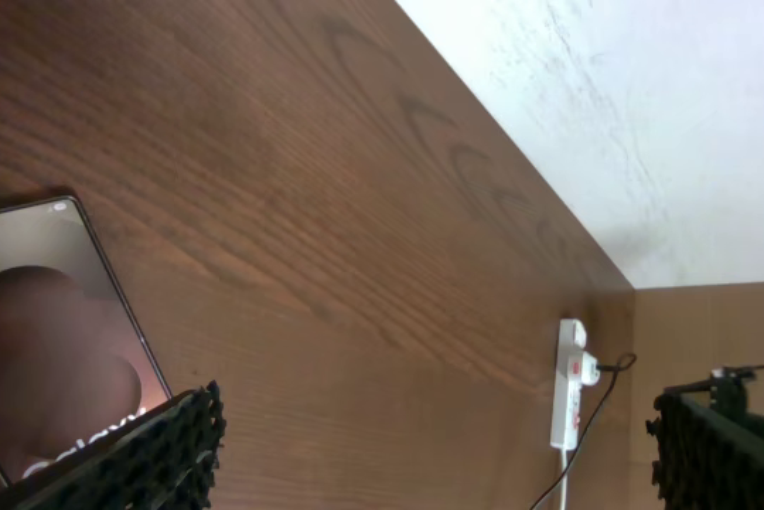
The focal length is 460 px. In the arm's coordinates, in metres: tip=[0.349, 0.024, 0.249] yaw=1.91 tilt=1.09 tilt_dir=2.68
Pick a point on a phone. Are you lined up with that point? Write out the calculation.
Phone: at (79, 381)
Going straight down, the gripper lands at: (56, 373)
Offset right in the image ≈ 0.010 m
Offset up in the image ≈ -0.005 m
Image right, in the arm's axes = (cos(yaw), sin(yaw)) = (cos(1.91), sin(1.91)) = (-0.333, 0.943)
Image up, in the arm's axes = (-sin(yaw), cos(yaw)) = (-0.943, -0.333)
Move = offset right × image right + offset up × image up = 0.010 × (-0.333, 0.943) + (-0.005) × (-0.943, -0.333) = (0.001, 0.011) m
New position = tip + move = (0.349, 0.024) + (0.001, 0.011) = (0.350, 0.035) m
Length of the move = √(0.001² + 0.011²) = 0.011 m
Lined up (within 0.02 m)? 0.011 < 0.02, so yes
